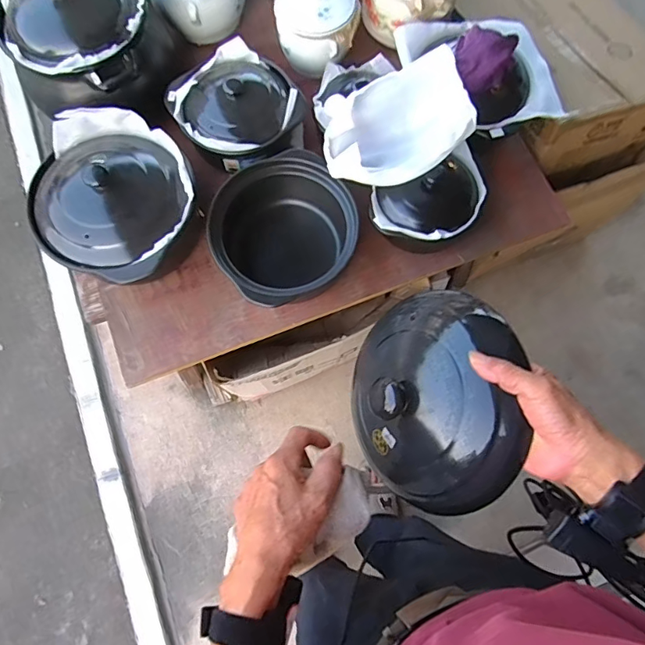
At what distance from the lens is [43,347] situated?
139.2 cm

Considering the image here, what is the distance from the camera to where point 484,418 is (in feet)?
1.478

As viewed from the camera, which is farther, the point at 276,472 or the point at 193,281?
the point at 193,281

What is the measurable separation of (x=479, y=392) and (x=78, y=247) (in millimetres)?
671

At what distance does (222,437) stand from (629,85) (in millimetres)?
1321

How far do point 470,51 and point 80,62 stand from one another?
0.651 m

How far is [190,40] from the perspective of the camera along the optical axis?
3.349ft

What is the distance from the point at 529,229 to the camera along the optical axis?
0.943m

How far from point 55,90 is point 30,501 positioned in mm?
1026

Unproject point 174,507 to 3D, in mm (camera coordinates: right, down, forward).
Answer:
(-396, 496, 1285)

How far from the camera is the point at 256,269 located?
2.941 ft

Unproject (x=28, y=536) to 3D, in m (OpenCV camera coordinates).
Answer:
(-0.767, 0.560, 1.255)

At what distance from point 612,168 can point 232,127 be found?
91.9cm

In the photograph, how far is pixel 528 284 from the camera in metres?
1.376

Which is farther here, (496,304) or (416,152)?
(496,304)

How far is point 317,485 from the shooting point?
16.85 inches

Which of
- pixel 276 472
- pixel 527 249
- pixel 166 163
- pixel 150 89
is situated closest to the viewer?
pixel 276 472

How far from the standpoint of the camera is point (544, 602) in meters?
0.401

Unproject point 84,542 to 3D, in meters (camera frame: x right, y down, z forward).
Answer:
(-0.622, 0.575, 1.257)

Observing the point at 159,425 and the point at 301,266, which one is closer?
the point at 301,266

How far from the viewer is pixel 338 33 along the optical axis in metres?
0.917

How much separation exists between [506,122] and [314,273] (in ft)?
1.462

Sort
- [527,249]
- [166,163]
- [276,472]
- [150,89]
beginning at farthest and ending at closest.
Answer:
[527,249]
[150,89]
[166,163]
[276,472]
